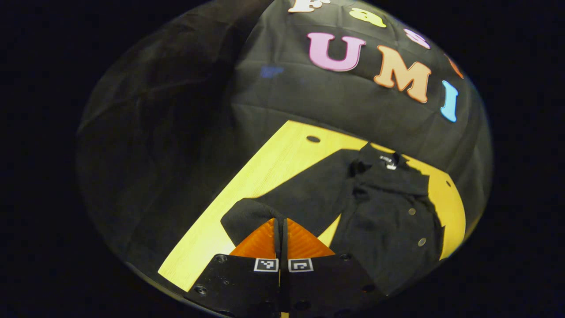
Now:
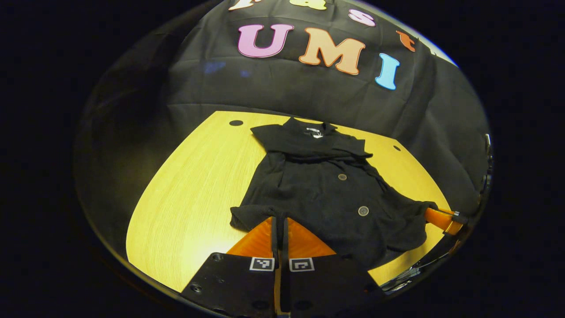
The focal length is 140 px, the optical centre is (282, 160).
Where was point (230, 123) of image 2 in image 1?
[307, 138]
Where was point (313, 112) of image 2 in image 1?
[383, 138]
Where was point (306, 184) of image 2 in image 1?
[385, 218]
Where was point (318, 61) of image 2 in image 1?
[391, 83]
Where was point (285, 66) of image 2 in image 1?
[359, 84]
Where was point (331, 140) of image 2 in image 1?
[404, 174]
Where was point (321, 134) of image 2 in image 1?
[394, 165]
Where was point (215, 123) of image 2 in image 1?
[291, 135]
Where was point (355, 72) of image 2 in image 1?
[424, 100]
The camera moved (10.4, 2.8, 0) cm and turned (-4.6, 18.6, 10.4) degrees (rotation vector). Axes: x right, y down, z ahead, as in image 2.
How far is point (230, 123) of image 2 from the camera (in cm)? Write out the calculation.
Same point in image 1: (307, 138)
Lens distortion: too large to triangulate
Depth ≈ 48.2 cm
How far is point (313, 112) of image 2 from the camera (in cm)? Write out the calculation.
Same point in image 1: (383, 138)
Lens distortion: too large to triangulate
Depth ≈ 74.2 cm
